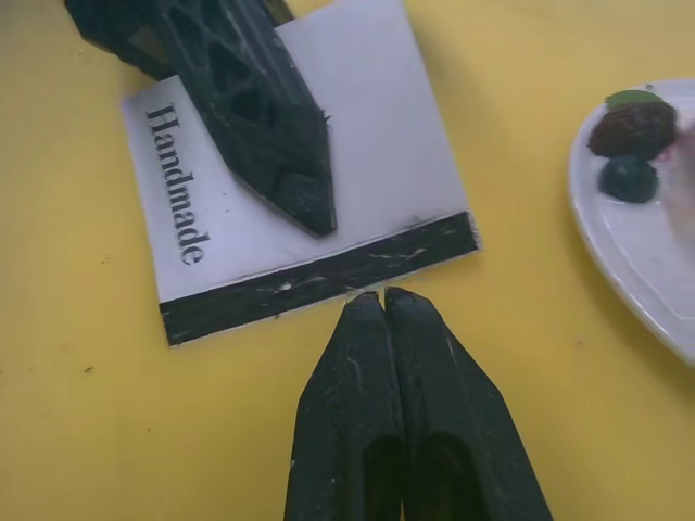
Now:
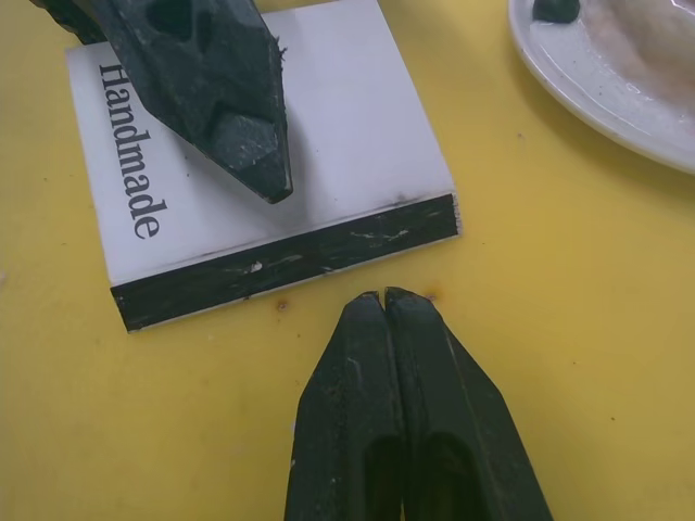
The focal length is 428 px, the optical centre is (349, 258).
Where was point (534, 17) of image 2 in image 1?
[600, 189]
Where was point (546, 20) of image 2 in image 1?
[616, 196]
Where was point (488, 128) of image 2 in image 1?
[539, 326]
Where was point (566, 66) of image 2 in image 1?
[641, 261]
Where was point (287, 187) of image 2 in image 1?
moved
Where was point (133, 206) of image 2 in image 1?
moved
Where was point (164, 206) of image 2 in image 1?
moved
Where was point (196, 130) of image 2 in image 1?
moved
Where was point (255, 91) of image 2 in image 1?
moved
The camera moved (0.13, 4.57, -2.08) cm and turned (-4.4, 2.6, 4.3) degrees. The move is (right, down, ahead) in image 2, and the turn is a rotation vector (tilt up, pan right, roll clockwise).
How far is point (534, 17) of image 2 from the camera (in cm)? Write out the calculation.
In image 1: (600, 189)
Lens distortion: small
With the camera's turn undone = (600, 189) rotated by (4.4, -2.6, -4.3) degrees = (572, 139)
Parallax in y = 139 - 17 = 122 px
Pixels from centre = 139 - 258 = -119 px
Depth = (focal length · move down - pixels from centre · move ahead) / parallax = (428 · 4.57 - (-119) · (-2.08)) / 122 = (1955.96 - 247.52) / 122 = 1708.44 / 122 = 14.0 cm
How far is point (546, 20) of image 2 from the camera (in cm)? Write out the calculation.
In image 1: (616, 196)
Lens distortion: small
With the camera's turn undone = (616, 196) rotated by (4.4, -2.6, -4.3) degrees = (587, 145)
Parallax in y = 145 - 20 = 125 px
Pixels from centre = 145 - 258 = -113 px
Depth = (focal length · move down - pixels from centre · move ahead) / parallax = (428 · 4.57 - (-113) · (-2.08)) / 125 = (1955.96 - 235.04) / 125 = 1720.92 / 125 = 13.8 cm
